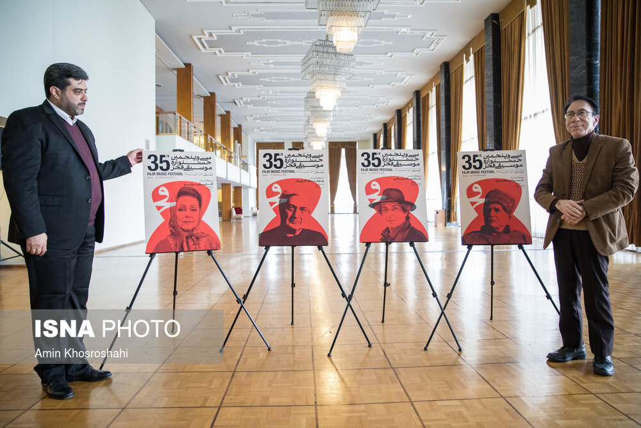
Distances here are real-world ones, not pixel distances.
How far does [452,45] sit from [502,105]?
3.08 metres

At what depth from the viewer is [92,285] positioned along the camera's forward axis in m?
5.20

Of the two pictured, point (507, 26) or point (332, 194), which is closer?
point (507, 26)

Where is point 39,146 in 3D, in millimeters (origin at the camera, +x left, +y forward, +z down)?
(1487, 2225, -356)

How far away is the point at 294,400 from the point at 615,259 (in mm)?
6601

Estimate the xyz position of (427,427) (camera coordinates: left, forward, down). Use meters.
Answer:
(-0.50, 1.98, 1.01)

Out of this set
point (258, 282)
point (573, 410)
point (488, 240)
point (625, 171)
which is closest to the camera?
point (573, 410)

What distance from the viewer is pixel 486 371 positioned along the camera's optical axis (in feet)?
8.52

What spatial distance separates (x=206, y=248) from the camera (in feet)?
9.61

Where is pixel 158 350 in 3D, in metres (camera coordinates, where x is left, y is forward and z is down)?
(1.16, 3.01, 0.98)

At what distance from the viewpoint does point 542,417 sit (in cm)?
206

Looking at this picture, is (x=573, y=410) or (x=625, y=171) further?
(x=625, y=171)

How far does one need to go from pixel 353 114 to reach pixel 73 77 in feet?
66.8

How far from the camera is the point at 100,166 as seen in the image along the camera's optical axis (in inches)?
106

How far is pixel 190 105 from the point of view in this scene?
1405 cm

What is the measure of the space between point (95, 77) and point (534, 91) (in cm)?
947

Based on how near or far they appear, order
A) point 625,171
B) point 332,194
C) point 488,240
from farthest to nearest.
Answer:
point 332,194, point 488,240, point 625,171

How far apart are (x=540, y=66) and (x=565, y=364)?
8.63 metres

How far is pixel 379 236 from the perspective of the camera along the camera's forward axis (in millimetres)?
3090

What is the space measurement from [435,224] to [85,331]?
1515 cm

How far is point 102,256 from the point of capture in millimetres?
7711

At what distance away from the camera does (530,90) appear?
999cm

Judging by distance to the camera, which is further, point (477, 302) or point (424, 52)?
point (424, 52)
